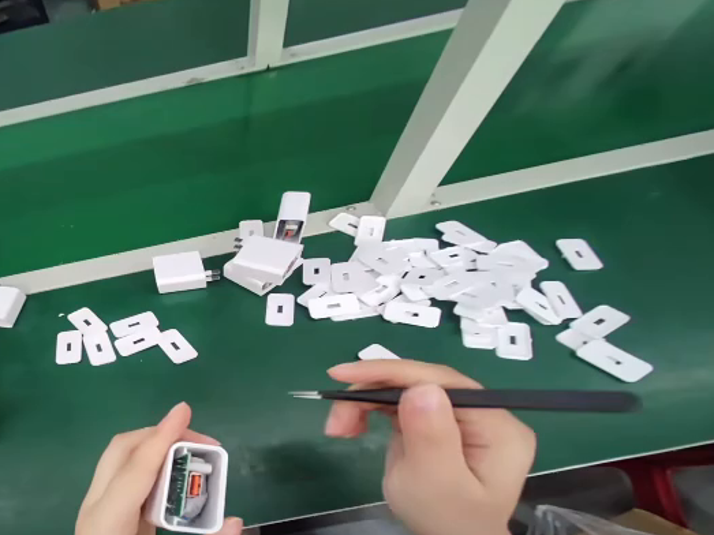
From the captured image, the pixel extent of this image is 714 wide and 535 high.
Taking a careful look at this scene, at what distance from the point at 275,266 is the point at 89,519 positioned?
32.1 cm

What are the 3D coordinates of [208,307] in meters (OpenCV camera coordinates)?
(-0.138, 0.044, 0.439)

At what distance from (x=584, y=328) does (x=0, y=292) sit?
0.558 m

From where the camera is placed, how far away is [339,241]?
0.532m

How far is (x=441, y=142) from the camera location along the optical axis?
1.628 feet

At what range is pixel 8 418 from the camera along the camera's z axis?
0.294m

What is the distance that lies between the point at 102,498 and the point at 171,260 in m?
0.335

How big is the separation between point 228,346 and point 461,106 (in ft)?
1.018

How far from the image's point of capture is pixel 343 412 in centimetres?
21.9

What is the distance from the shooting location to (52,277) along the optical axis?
420mm

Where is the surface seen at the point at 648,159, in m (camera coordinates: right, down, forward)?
(0.272, -0.132, 0.688)

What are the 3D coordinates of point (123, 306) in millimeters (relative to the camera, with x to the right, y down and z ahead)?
(-226, 40, 414)

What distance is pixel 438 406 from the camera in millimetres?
199

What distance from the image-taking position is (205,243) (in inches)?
19.22

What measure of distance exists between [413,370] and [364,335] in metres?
0.241

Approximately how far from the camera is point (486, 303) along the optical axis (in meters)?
0.491

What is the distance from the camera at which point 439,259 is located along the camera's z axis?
1.743ft
